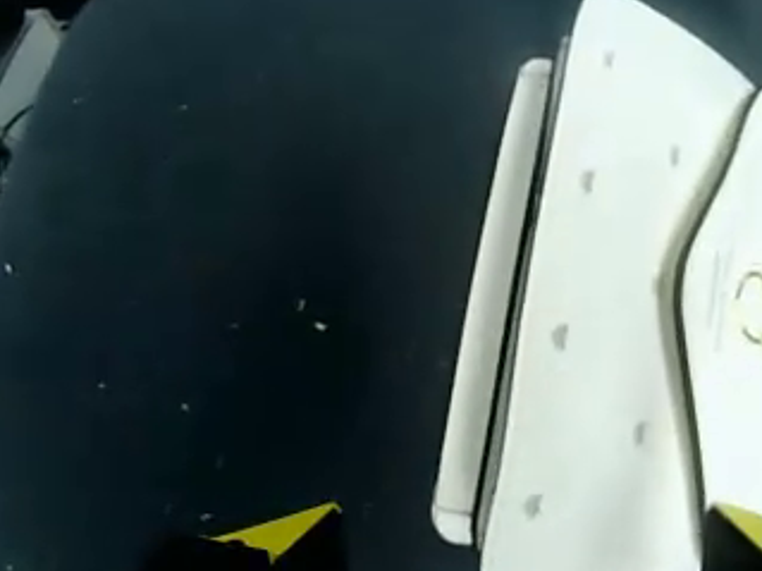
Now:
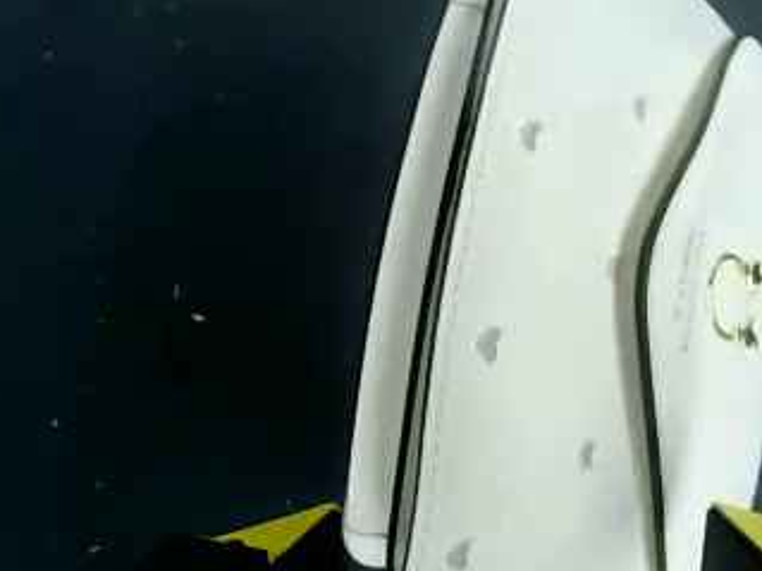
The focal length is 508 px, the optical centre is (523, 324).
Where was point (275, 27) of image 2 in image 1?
[376, 91]
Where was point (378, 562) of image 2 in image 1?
[462, 537]
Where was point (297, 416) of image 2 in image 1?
[395, 408]
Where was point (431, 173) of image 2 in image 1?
[512, 211]
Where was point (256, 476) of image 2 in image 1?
[356, 457]
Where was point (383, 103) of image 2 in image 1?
[467, 156]
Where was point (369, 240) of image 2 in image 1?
[458, 266]
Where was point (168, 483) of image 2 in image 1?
[277, 460]
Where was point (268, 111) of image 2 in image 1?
[374, 160]
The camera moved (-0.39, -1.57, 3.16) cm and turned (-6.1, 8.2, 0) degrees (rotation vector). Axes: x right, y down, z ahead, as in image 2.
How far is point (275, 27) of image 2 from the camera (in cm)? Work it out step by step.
Match in image 1: (376, 91)
Lens distortion: too large to triangulate
Depth by eye ≈ 12.6 cm
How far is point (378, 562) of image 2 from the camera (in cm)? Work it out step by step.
Match in image 1: (462, 537)
Lens distortion: too large to triangulate
Depth by eye ≈ 14.7 cm
